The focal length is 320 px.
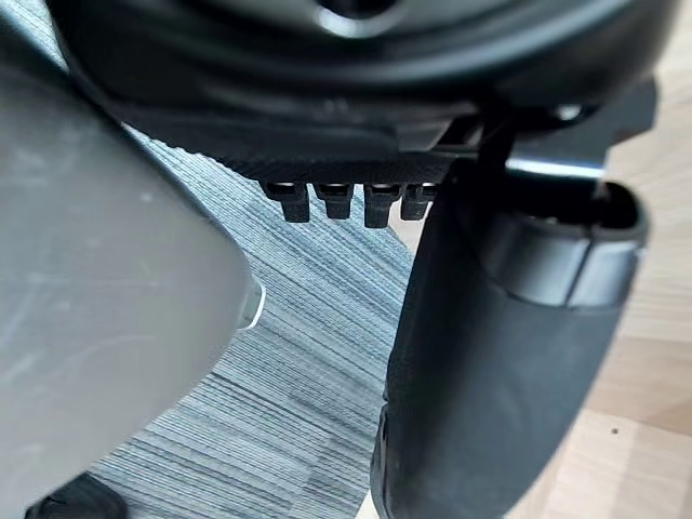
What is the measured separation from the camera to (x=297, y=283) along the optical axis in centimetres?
54.6

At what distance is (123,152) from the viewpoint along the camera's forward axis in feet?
0.212

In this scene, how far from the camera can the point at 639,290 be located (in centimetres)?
32.9

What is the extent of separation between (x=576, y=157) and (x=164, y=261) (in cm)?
8.5

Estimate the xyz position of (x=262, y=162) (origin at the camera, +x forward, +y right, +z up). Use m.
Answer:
(0.080, -0.024, 0.028)

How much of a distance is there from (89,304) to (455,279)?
2.74 inches

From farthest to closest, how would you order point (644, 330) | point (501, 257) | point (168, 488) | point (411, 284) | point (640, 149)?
point (168, 488) → point (644, 330) → point (640, 149) → point (411, 284) → point (501, 257)

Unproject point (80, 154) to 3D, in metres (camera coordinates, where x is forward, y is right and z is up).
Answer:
(0.057, -0.049, 0.021)

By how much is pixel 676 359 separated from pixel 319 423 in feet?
1.622

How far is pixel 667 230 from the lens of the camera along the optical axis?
0.271 metres

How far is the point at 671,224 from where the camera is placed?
0.265 meters

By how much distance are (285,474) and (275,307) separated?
270mm

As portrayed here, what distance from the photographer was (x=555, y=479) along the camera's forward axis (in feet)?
2.026

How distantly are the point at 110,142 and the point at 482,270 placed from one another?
0.236 ft

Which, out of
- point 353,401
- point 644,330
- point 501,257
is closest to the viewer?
point 501,257

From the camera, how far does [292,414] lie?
532 mm

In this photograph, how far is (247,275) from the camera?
0.118m

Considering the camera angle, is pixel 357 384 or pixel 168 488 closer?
pixel 168 488

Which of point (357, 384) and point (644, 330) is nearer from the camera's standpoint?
point (644, 330)

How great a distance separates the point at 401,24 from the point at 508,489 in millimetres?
77

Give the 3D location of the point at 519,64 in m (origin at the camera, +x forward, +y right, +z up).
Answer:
(0.041, 0.020, 0.027)

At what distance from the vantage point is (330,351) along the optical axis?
564 mm

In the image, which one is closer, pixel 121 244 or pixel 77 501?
pixel 121 244
